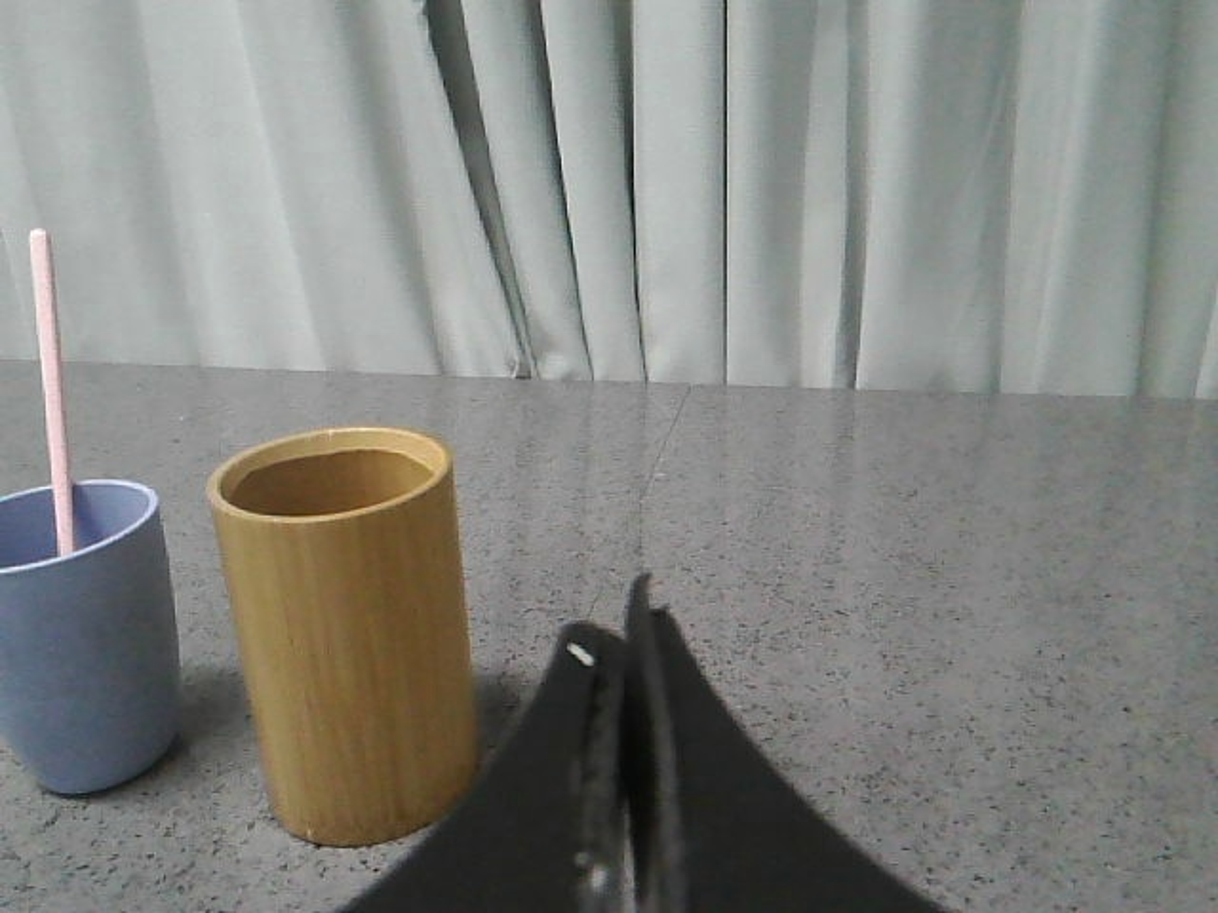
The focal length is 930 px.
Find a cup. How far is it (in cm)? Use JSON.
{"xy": [80, 638], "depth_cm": 33.6}
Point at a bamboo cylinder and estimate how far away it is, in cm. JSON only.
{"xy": [353, 630], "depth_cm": 30.5}
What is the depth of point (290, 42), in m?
0.777
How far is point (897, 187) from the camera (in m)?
0.724
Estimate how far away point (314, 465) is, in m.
0.361
